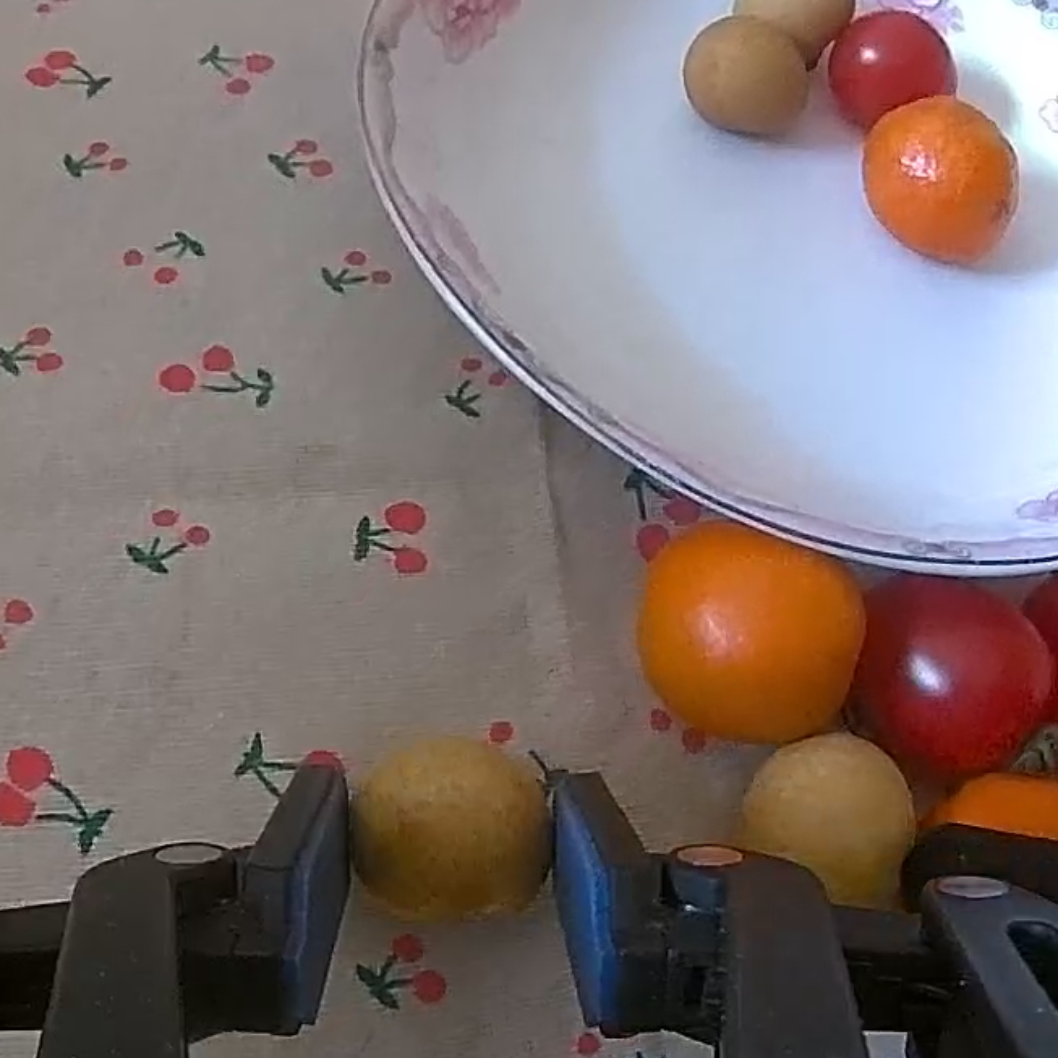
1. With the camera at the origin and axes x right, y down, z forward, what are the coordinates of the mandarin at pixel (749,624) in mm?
(40, 14, 165)
